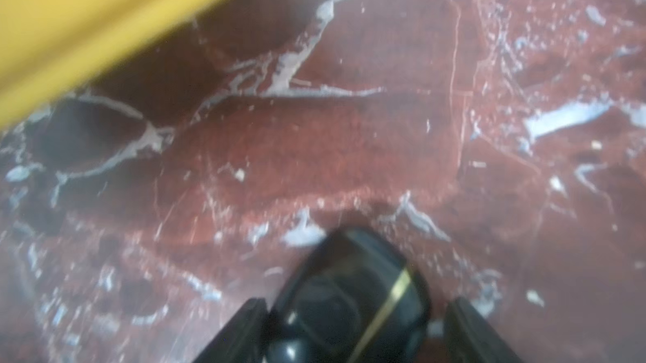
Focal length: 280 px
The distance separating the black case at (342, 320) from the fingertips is 11 millimetres.
